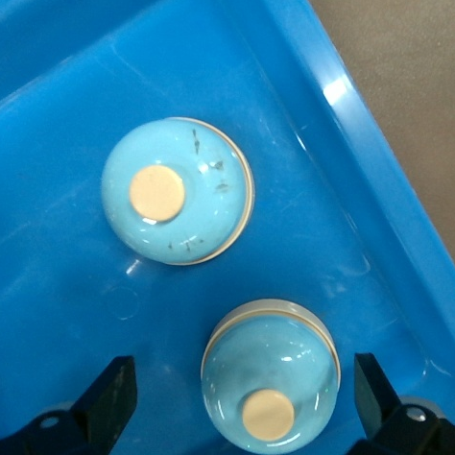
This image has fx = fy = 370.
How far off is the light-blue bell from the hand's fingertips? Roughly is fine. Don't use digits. twenty-five millimetres
